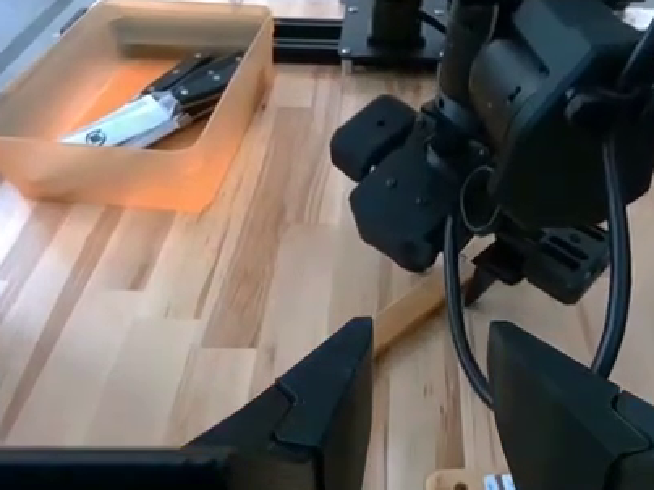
(1) What's the distance from my viewpoint to the spot at pixel (572, 94)?
[1] 16.9cm
[2] 8.5cm
[3] 4.3cm
Solution: 1
(2) How much more depth does the spot at pixel (428, 440) have than the spot at pixel (630, 440)?
[1] 24.4cm
[2] 49.9cm
Solution: 1
(3) Distance, the spot at pixel (428, 440) to the spot at pixel (572, 94)?
[1] 21.4cm
[2] 31.6cm
[3] 46.7cm
[4] 69.1cm
Solution: 1
(4) Where along the depth axis is the spot at pixel (44, 101), counting from the camera?
[1] 112.7cm
[2] 53.2cm
Solution: 2
(5) In this image, which is closer: the spot at pixel (363, 356) or the spot at pixel (8, 266)?
[1] the spot at pixel (8, 266)
[2] the spot at pixel (363, 356)
Solution: 2
(6) What's the z-distance of the spot at pixel (115, 329) from the camera?
[1] 63.9cm
[2] 37.4cm
[3] 109.4cm
Solution: 2
(7) How far is the spot at pixel (44, 101) away from the spot at pixel (8, 266)?
[1] 35.7cm
[2] 19.0cm
Solution: 2
(8) What's the spatial distance between the spot at pixel (363, 356) and the spot at pixel (630, 440)?
[1] 6.3cm
[2] 2.8cm
[3] 9.5cm
[4] 4.2cm
Solution: 4
